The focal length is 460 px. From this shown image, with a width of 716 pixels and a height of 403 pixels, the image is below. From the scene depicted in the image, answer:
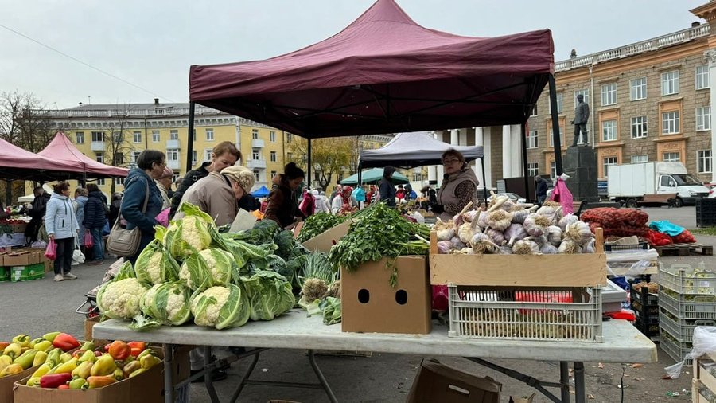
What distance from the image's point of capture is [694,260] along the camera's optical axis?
8.39 metres

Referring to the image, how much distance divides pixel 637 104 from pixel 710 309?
42.0 meters

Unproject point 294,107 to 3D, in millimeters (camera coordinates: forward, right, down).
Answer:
(5770, -790, -1177)

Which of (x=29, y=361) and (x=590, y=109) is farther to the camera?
(x=590, y=109)

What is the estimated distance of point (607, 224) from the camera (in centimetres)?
686

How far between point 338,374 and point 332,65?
258 cm

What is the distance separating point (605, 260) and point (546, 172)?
47.6 meters

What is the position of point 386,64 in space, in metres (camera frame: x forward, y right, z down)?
(3.32, 0.20, -0.99)

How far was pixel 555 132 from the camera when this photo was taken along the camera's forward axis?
333 centimetres

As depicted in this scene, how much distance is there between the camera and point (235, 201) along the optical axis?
153 inches

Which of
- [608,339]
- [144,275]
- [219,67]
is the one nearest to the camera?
[608,339]

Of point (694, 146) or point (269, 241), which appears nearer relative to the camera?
point (269, 241)

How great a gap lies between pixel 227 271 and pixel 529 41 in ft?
7.86

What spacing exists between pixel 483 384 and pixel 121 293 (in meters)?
1.97

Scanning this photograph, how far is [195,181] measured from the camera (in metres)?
4.27

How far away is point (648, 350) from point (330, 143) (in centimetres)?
5213

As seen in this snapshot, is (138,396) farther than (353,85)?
No

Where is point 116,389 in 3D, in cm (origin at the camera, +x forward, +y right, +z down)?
(241, -126, 98)

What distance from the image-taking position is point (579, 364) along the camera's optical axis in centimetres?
219

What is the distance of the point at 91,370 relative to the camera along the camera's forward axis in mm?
2518

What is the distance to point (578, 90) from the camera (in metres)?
42.4

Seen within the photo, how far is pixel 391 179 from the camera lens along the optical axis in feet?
31.4

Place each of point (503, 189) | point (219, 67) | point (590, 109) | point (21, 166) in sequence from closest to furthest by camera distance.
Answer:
point (219, 67) → point (21, 166) → point (503, 189) → point (590, 109)
